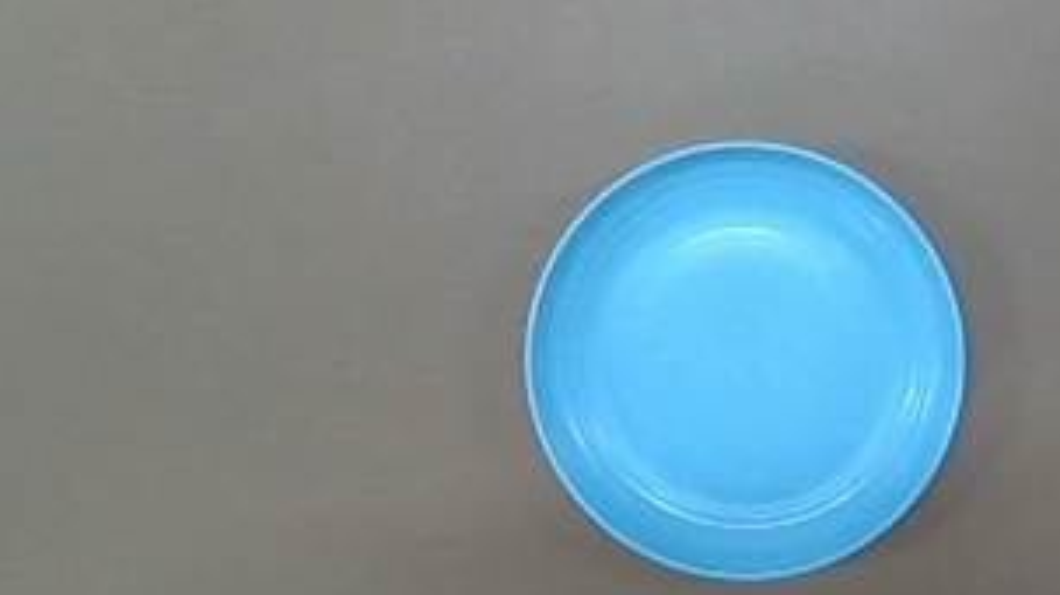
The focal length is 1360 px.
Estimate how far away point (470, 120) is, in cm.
63.5
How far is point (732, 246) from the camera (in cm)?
62.4
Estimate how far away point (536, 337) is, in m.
0.611
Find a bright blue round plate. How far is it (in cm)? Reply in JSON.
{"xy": [743, 358], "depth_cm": 62.4}
